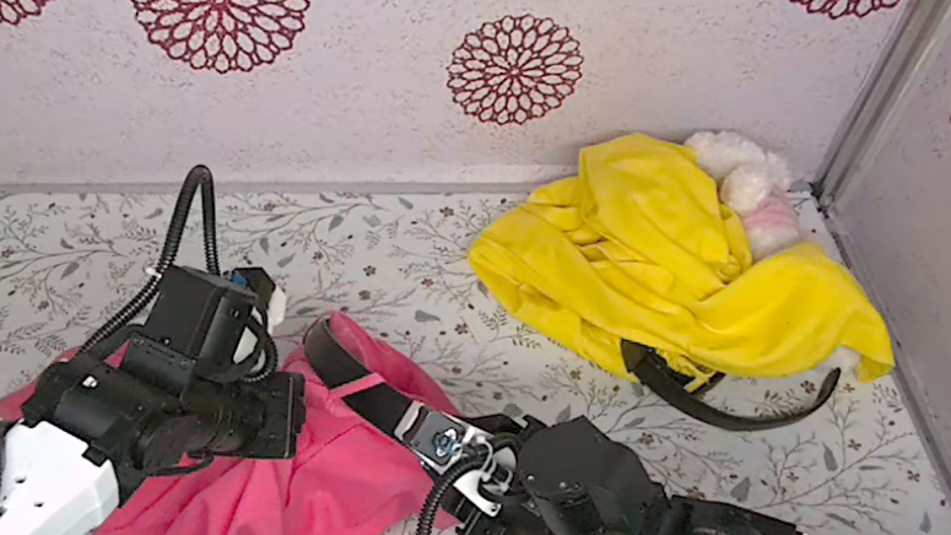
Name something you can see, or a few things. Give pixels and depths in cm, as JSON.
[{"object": "white pink plush toy", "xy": [754, 179], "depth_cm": 102.5}]
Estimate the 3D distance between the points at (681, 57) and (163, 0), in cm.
63.1
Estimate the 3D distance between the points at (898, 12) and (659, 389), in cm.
53.1
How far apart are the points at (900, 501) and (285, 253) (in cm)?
74.1
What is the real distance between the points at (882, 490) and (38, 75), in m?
1.074
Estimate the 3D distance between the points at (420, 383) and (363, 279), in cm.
22.0
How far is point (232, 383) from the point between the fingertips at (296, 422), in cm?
14.0
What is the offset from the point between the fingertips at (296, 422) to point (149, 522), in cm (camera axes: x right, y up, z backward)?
-14.1, -10.2, -5.8
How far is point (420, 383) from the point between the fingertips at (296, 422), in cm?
20.8
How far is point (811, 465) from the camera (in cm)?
97.6
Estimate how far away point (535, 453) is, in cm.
56.3
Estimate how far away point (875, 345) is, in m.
0.961
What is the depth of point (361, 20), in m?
1.082
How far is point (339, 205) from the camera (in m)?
1.219
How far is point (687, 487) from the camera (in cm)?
96.0
